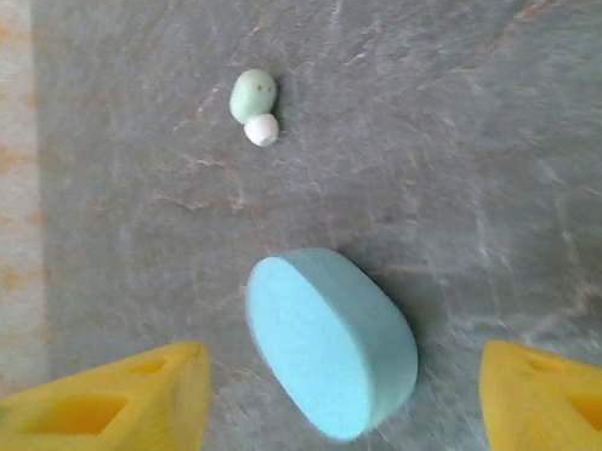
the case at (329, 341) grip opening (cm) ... 5.7
